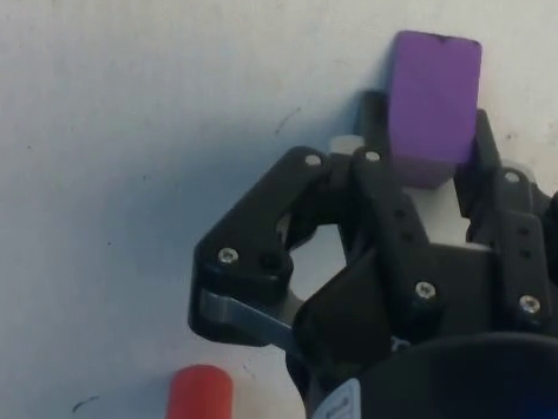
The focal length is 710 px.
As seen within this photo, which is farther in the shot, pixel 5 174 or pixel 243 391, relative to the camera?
pixel 243 391

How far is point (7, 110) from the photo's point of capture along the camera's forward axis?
0.814ft

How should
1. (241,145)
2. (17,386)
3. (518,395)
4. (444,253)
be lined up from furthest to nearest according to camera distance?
(17,386), (241,145), (444,253), (518,395)

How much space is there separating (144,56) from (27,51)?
3.6cm

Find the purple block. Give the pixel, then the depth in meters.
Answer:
(434,109), 0.238 meters

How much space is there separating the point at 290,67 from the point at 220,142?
0.037 metres

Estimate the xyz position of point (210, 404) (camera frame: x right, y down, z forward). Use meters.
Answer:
(-0.029, 0.083, 0.305)

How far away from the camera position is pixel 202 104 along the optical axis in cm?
24.8

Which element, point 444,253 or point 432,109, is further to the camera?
point 432,109

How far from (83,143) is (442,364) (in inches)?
6.92

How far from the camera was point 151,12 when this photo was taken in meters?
0.230

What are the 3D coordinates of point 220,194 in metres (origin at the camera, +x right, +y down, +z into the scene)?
(-0.022, -0.006, 0.269)

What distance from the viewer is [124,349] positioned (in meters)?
0.314

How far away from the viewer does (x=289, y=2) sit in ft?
0.750

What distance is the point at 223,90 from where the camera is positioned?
0.804 ft

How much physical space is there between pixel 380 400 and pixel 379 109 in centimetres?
14.4

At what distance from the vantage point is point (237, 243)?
0.527 ft

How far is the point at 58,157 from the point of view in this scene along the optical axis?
259 millimetres
